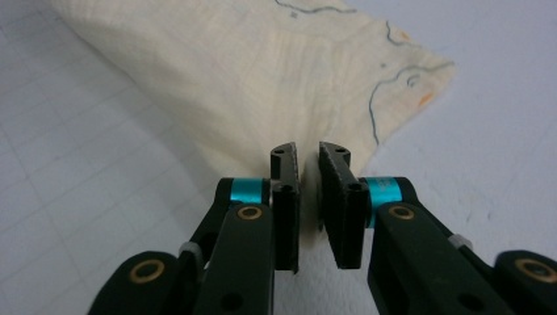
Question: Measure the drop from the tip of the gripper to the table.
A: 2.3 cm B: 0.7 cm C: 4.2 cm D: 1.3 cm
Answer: A

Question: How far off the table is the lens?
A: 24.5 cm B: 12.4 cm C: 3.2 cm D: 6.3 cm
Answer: B

